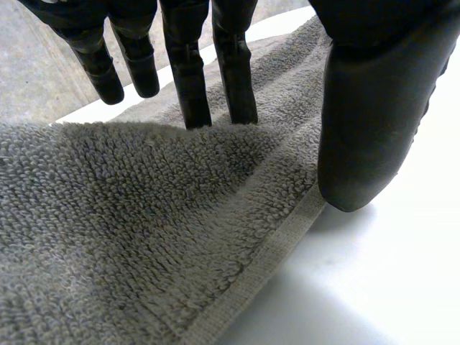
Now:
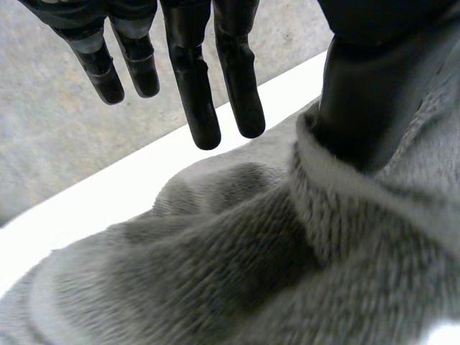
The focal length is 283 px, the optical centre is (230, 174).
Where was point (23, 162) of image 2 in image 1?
out of view
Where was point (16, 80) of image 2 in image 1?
out of view
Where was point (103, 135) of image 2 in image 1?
out of view
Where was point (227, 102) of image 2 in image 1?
[87, 104]
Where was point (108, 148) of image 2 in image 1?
out of view
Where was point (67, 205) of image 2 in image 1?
out of view
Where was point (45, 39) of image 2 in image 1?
out of view
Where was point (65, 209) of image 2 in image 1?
out of view
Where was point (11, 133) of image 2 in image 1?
out of view
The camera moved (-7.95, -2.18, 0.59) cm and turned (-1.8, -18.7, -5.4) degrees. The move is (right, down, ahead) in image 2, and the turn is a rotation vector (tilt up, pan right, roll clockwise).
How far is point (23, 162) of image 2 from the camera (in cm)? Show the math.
Match in image 1: out of view, so can't triangulate
Estimated depth ~ 57.7 cm
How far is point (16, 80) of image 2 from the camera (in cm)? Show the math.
Match in image 1: out of view, so can't triangulate
Estimated depth ~ 53.6 cm
